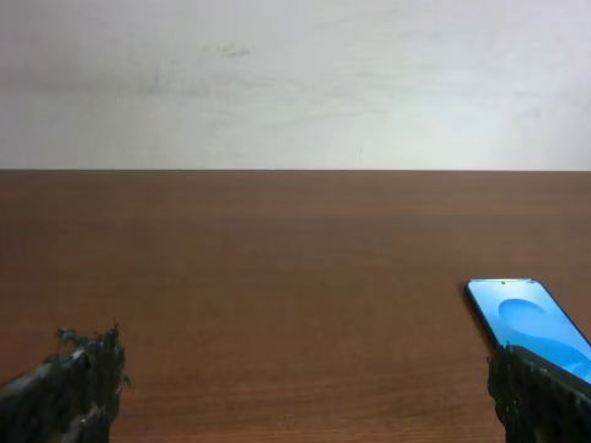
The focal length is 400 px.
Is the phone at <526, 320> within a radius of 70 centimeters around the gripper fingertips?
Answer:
Yep.
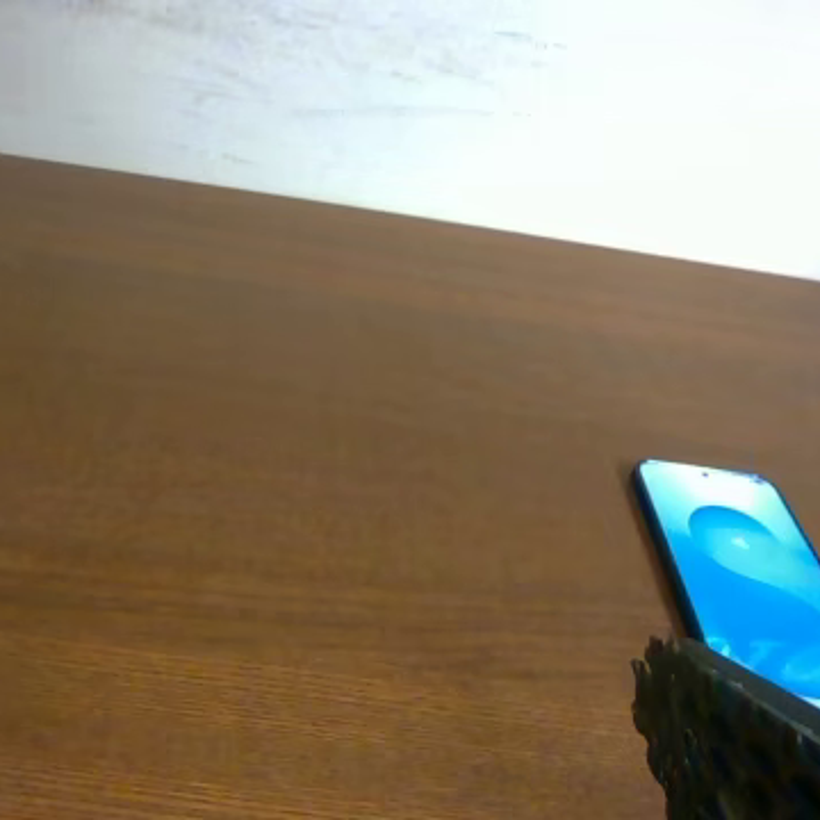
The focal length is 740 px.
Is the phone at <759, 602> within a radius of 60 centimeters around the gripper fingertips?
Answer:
Yep.
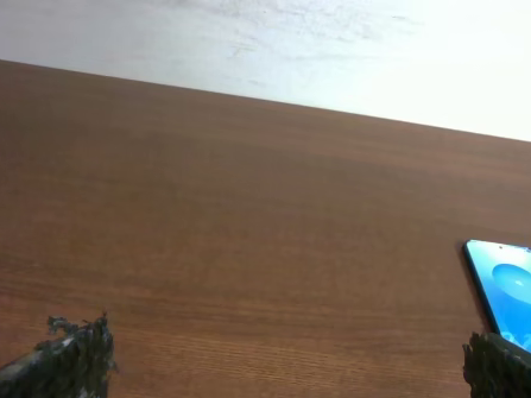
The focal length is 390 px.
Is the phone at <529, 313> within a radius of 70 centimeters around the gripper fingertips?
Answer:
Yep.
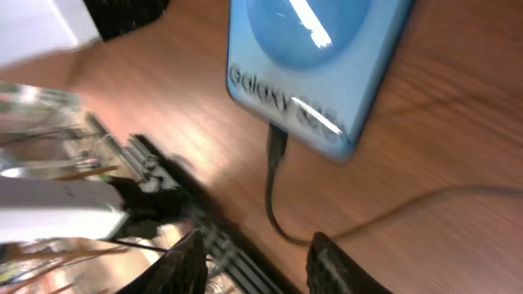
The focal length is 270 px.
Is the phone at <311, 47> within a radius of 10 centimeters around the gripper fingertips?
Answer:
Yep.
